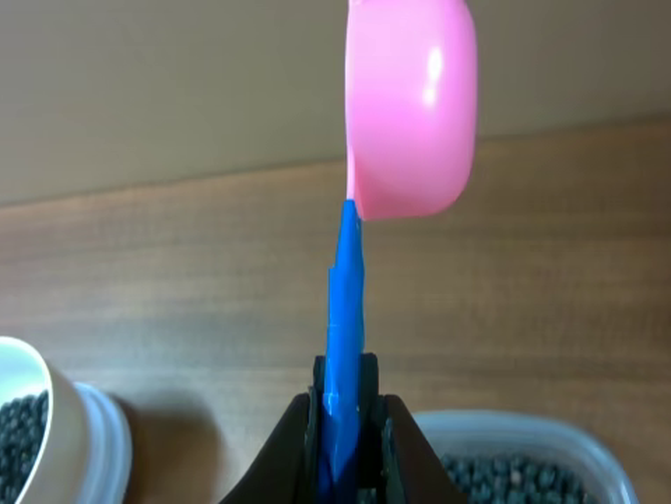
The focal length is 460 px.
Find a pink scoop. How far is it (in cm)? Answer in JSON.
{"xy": [408, 37], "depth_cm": 11.6}
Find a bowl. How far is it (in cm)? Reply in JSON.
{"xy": [462, 433], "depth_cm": 25.5}
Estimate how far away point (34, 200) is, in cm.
58.8
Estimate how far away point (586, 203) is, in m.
0.388
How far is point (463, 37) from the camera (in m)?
0.119
